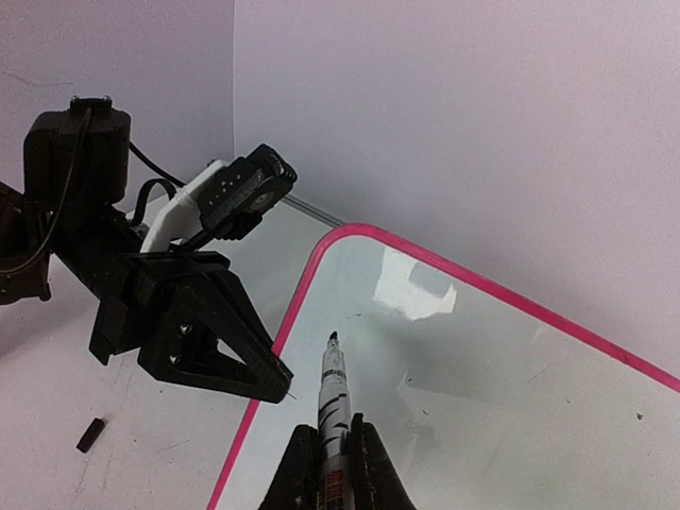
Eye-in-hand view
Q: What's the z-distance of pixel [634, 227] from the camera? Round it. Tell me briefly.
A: Looks like 35 cm.
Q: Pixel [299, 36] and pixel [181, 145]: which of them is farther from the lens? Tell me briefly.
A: Pixel [181, 145].
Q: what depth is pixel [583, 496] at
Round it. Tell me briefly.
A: Estimated at 13 cm.
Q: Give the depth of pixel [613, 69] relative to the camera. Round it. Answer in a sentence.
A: Its depth is about 29 cm.
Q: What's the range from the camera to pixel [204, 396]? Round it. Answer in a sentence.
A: The camera is 36 cm from pixel [204, 396].
